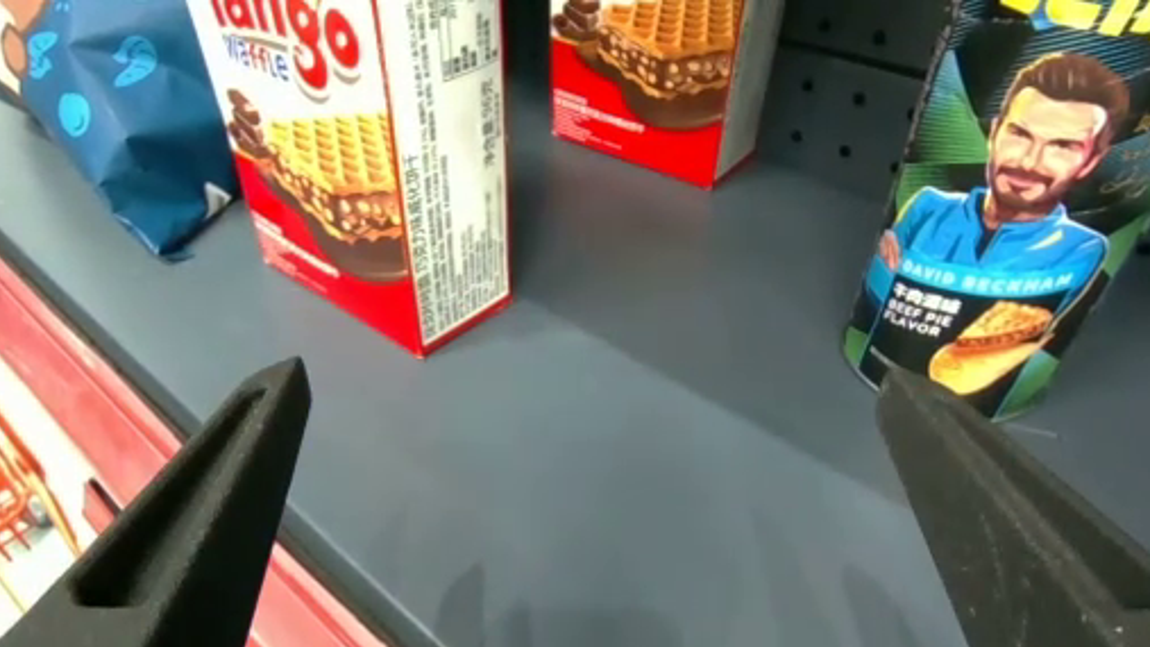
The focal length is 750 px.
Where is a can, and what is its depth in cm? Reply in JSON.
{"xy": [1080, 87], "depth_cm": 19.0}
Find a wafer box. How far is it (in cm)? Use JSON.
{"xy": [359, 80], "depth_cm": 23.0}
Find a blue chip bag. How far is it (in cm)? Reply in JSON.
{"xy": [91, 60], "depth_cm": 30.6}
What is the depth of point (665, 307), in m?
0.31
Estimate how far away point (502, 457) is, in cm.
25.3
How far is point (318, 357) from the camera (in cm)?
28.4
